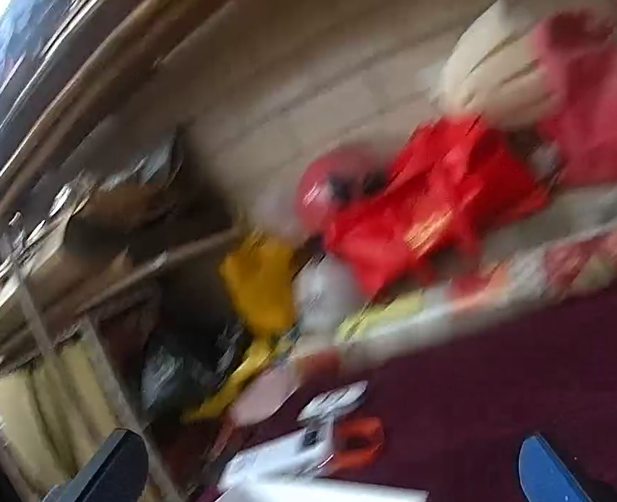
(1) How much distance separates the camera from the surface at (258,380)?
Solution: 106.3 cm, roughly.
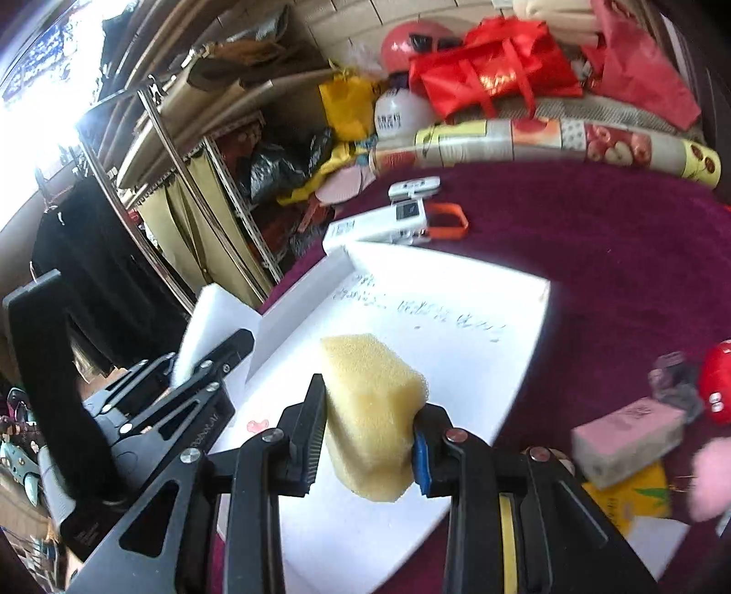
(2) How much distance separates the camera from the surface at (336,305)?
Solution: 32.9 cm, roughly.
